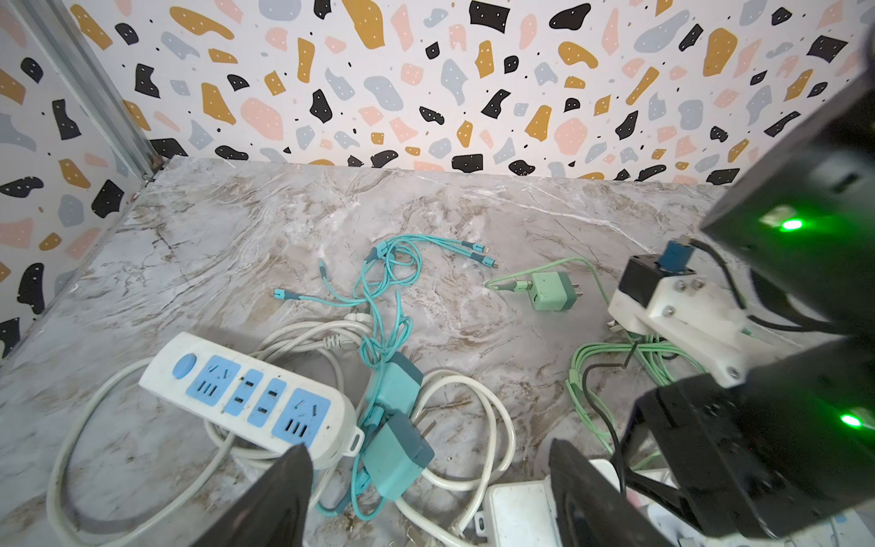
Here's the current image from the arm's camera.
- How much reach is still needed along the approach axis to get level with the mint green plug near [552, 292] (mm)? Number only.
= 253
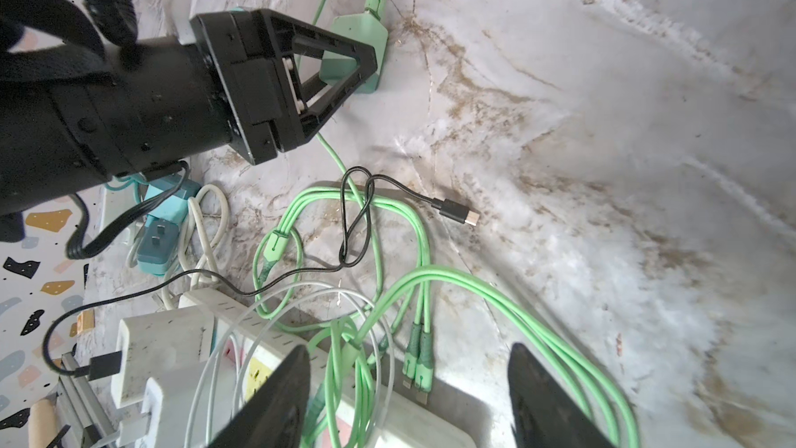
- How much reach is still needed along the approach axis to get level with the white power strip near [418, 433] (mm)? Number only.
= 27
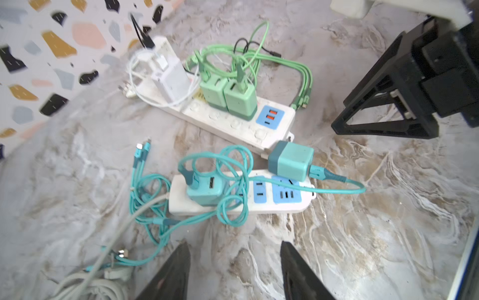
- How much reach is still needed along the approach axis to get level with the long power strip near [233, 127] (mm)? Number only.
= 183
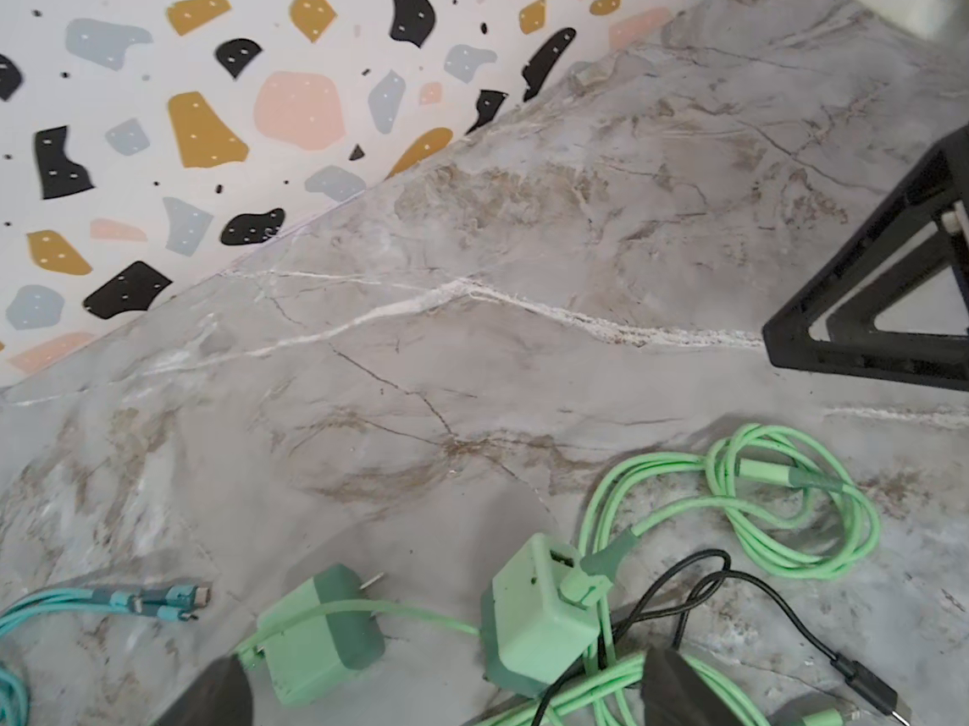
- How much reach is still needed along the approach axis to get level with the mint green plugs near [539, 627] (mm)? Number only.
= 83
